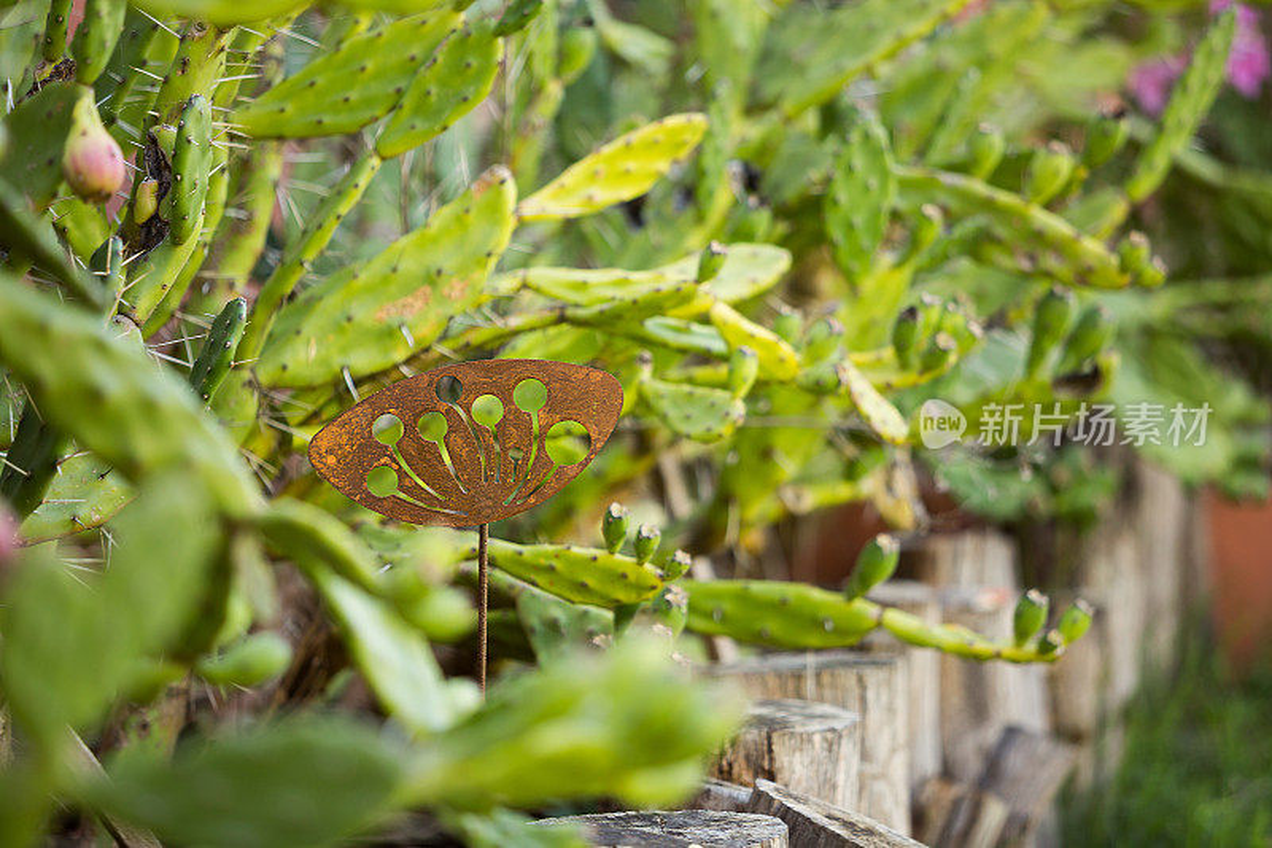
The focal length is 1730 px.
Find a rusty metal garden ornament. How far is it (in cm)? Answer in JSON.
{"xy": [471, 446], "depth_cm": 109.6}
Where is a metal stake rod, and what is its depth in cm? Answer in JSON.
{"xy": [482, 603], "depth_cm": 111.2}
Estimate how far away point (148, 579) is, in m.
0.804
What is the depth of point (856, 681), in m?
1.458
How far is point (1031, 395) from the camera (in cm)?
154.6
